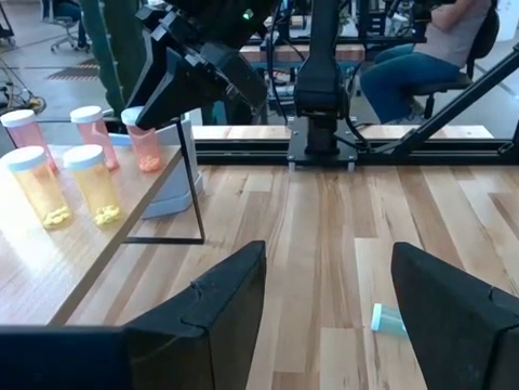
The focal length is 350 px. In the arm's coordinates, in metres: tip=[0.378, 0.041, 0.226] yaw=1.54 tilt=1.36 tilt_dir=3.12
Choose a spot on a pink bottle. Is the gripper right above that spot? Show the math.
Pink bottle: at (87, 115)
Spot straight below the gripper: below the picture
Gap right in the picture ≈ -0.212 m
Gap up in the picture ≈ 0.227 m
Picture right, in the arm's axes = (cos(yaw), sin(yaw)) = (cos(1.54), sin(1.54)) = (0.031, 1.000)
Picture up, in the arm's axes = (-sin(yaw), cos(yaw)) = (-1.000, 0.031)
Move = gap right × picture right + gap up × picture up = -0.212 × (0.031, 1.000) + 0.227 × (-1.000, 0.031) = (-0.234, -0.205) m
Goal = tip + move = (0.378, 0.041) + (-0.234, -0.205) = (0.144, -0.164) m
Distance to move = √((-0.234)² + (-0.205)²) = 0.311 m
Lined up (within 0.02 m)? 0.311 ≥ 0.02, so no
